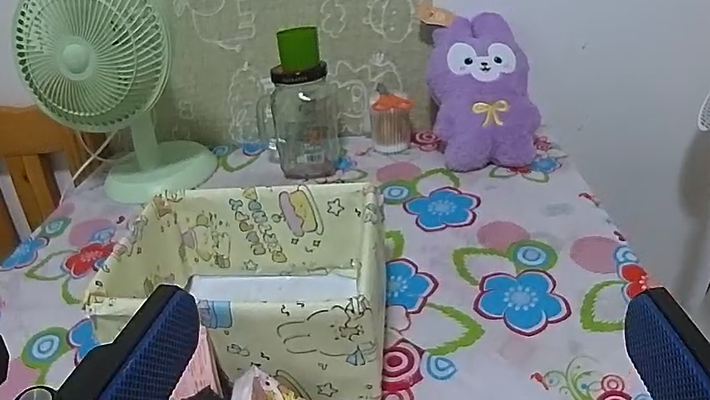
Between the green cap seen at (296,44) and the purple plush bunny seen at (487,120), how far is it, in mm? The vector from the purple plush bunny seen at (487,120) to the green cap seen at (296,44) has a length of 253 mm.
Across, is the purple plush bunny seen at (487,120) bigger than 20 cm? no
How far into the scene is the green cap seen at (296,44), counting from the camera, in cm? Seen from the camera, the green cap seen at (296,44) lies at a depth of 60.8 cm.
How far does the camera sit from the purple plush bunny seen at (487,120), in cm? The range from the camera to the purple plush bunny seen at (487,120) is 64.0 cm.
